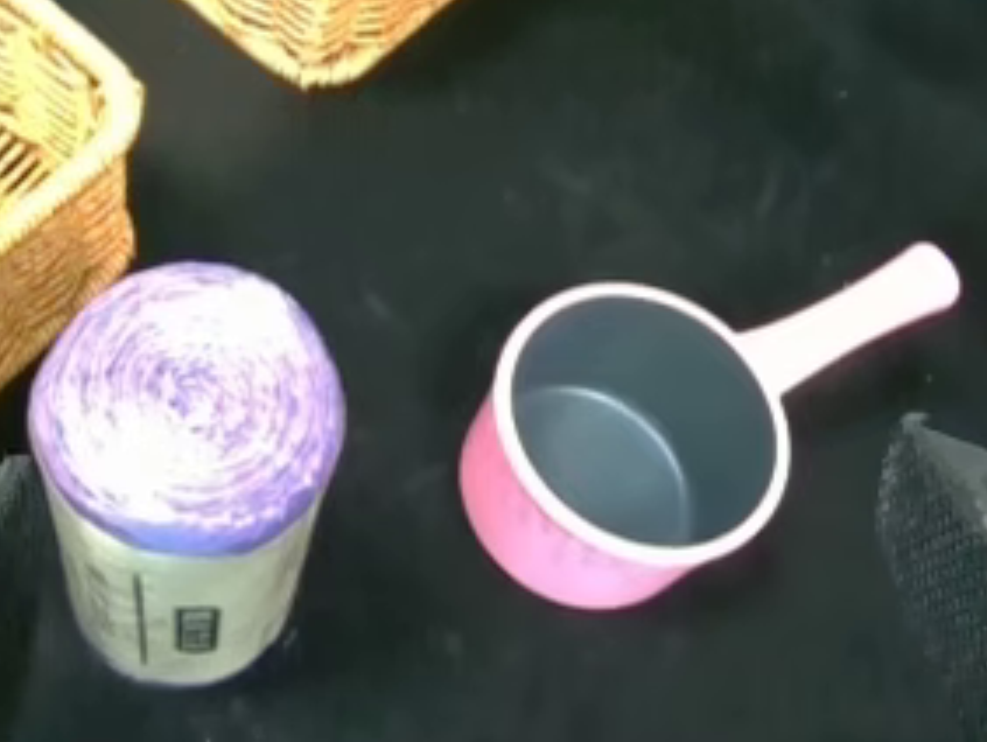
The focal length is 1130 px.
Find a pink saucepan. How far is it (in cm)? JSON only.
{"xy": [628, 432], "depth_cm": 36.7}
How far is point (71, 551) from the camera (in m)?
0.251
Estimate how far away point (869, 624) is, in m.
0.365
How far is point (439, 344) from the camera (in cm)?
37.2
